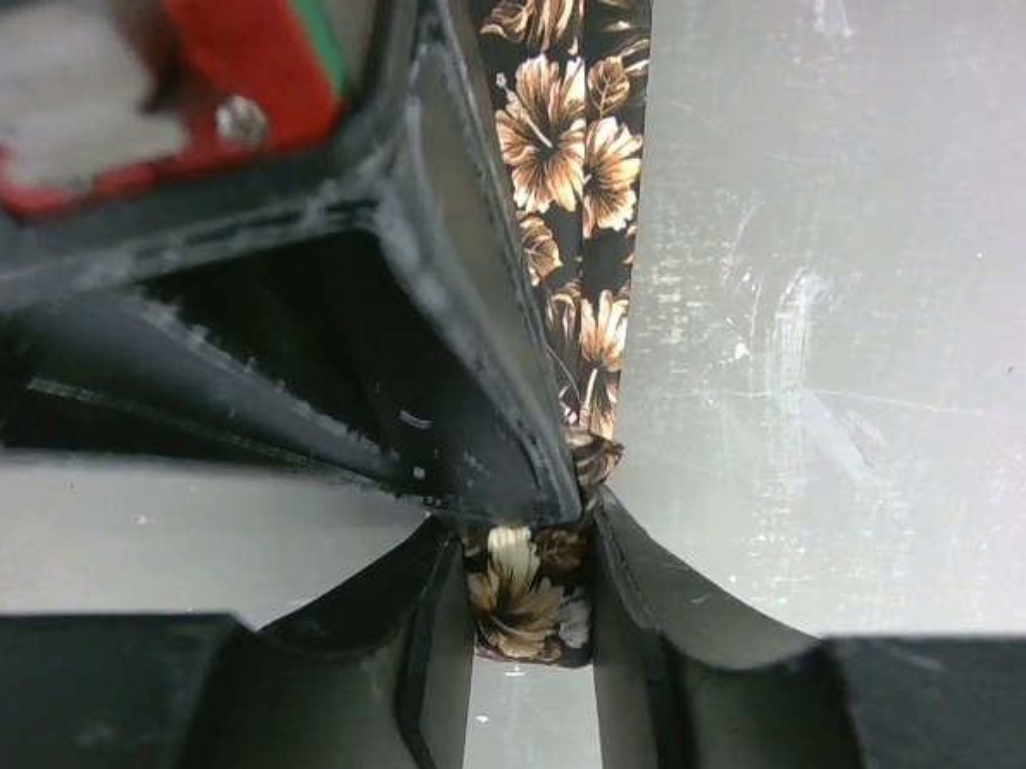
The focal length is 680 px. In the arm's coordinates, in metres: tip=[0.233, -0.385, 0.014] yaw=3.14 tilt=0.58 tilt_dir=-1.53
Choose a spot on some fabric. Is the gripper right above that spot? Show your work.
Fabric: at (564, 61)
Going straight down, the gripper lands at: (530, 501)
Error right in the image ≈ 0.008 m
Error up in the image ≈ 0.087 m
Image right, in the arm's axes = (cos(yaw), sin(yaw)) = (cos(3.14), sin(3.14)) = (-1.000, 0.002)
Image up, in the arm's axes = (-sin(yaw), cos(yaw)) = (-0.002, -1.000)
Move = error right · image right + error up · image up = 0.008 · (-1.000, 0.002) + 0.087 · (-0.002, -1.000) = (-0.008, -0.087) m
Target = tip + move = (0.233, -0.385) + (-0.008, -0.087) = (0.225, -0.472) m
Distance to move = √((-0.008)² + (-0.087)²) = 0.087 m
Lined up (within 0.02 m)? 0.087 ≥ 0.02, so no
